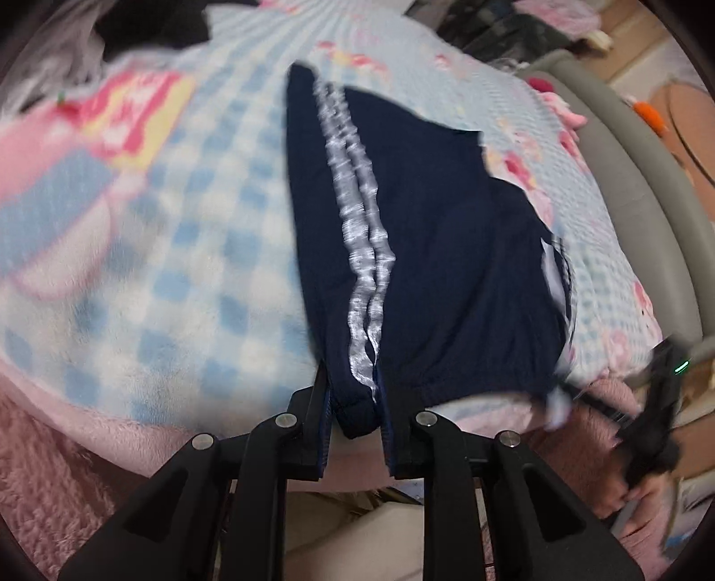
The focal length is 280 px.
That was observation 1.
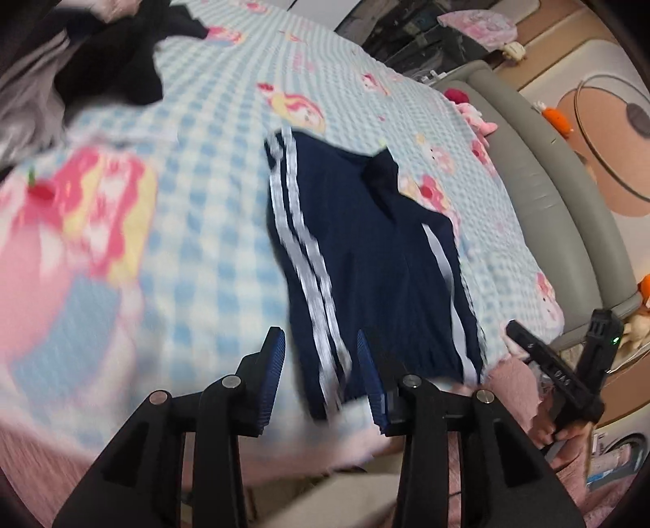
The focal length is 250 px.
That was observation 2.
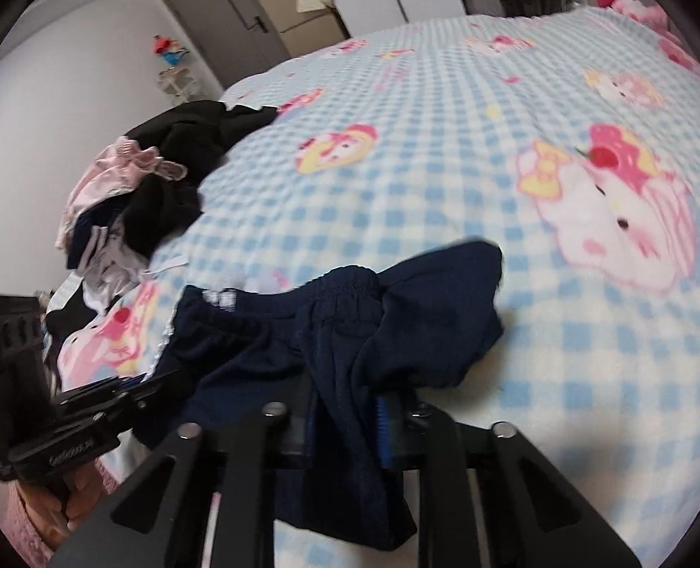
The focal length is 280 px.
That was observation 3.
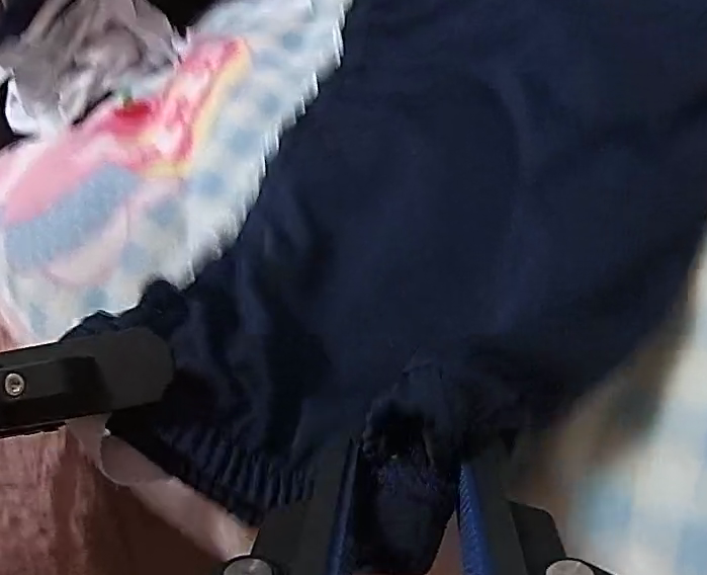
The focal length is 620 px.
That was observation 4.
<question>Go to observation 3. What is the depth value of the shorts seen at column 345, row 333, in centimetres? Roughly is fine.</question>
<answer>12 centimeters</answer>
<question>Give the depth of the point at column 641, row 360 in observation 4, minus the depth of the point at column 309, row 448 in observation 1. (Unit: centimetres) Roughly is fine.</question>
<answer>8 centimeters</answer>
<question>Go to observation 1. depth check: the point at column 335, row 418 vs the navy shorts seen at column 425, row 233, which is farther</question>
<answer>the navy shorts seen at column 425, row 233</answer>
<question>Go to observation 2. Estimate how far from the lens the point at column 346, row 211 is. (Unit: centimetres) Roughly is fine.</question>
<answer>25 centimeters</answer>
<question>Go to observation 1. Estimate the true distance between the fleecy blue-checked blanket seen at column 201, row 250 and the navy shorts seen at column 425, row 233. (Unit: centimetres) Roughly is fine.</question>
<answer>13 centimeters</answer>
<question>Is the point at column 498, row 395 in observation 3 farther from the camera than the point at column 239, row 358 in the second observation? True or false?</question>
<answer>false</answer>
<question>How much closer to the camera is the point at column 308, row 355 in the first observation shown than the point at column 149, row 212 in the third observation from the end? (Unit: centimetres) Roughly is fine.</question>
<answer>2 centimeters</answer>
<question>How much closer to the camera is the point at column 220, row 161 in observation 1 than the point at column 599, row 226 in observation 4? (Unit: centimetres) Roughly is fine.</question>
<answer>3 centimeters</answer>
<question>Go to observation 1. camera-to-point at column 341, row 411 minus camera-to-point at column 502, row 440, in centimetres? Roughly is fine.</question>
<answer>4 centimeters</answer>
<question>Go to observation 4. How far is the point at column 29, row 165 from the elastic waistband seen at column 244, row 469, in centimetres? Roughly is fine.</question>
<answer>26 centimeters</answer>
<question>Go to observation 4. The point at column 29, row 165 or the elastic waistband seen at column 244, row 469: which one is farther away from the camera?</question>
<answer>the point at column 29, row 165</answer>
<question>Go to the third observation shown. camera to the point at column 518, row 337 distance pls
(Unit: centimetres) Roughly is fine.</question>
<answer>13 centimeters</answer>
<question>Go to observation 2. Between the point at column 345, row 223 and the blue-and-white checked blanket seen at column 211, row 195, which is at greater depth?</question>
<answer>the point at column 345, row 223</answer>
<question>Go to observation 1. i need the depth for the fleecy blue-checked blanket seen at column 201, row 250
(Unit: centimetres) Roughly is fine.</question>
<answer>10 centimeters</answer>
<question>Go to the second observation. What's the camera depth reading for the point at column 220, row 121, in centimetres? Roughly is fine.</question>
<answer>21 centimeters</answer>
